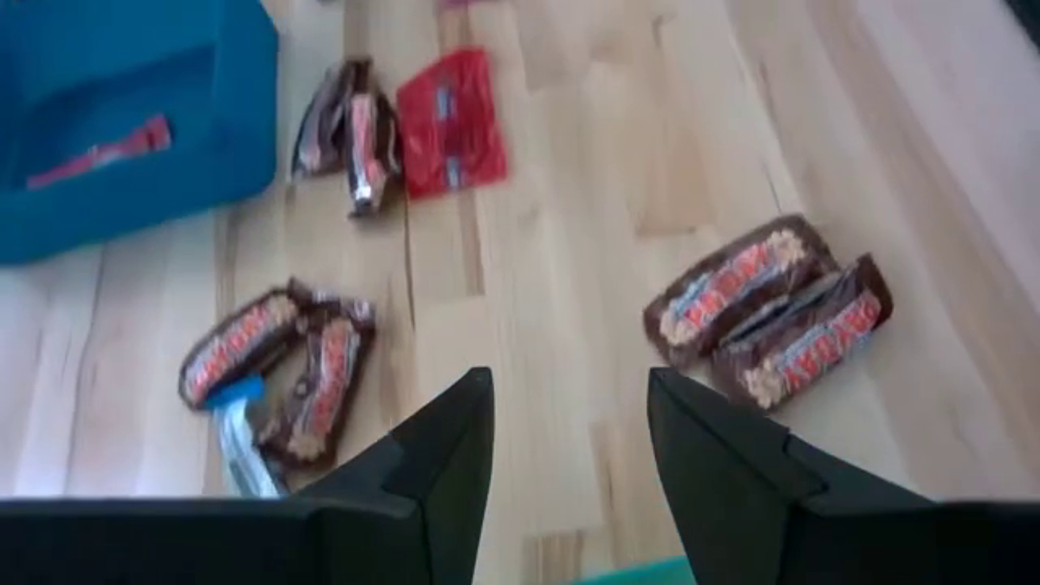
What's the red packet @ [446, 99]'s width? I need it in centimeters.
I'd say 6.1 centimetres.

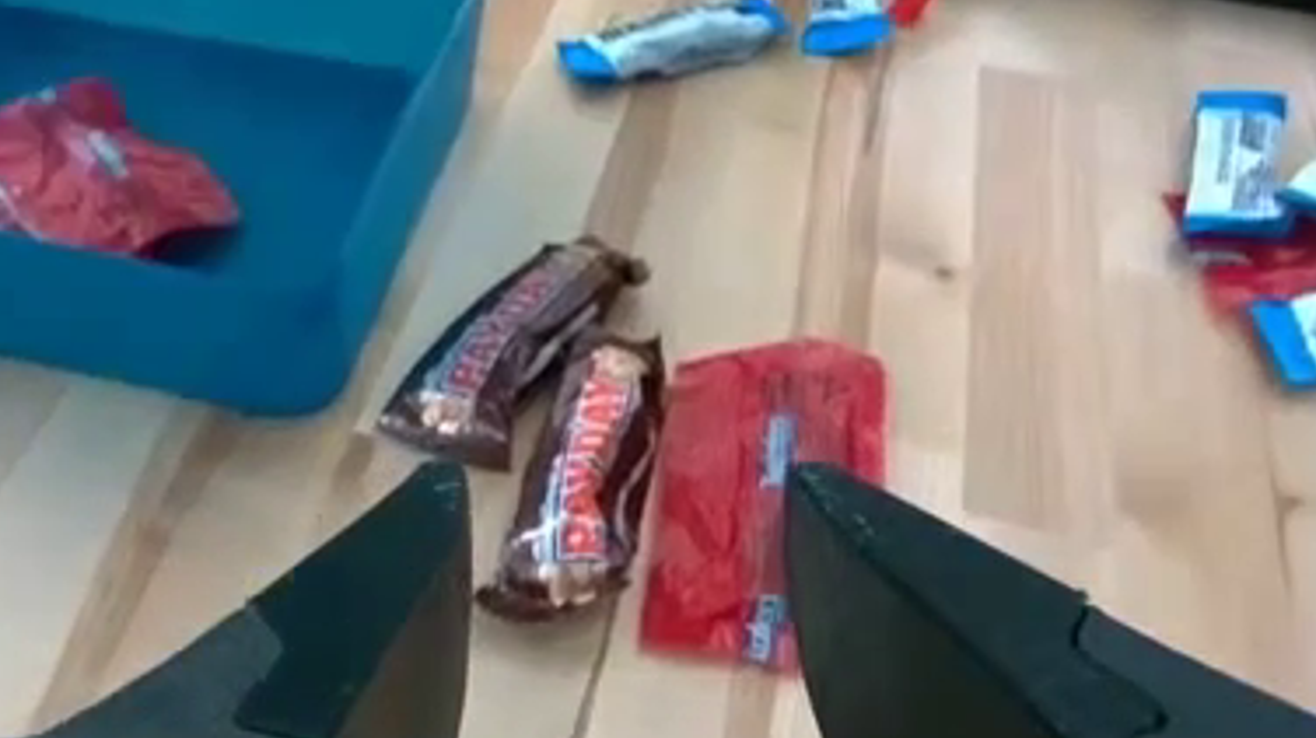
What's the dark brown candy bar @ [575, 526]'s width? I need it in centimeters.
I'd say 3.2 centimetres.

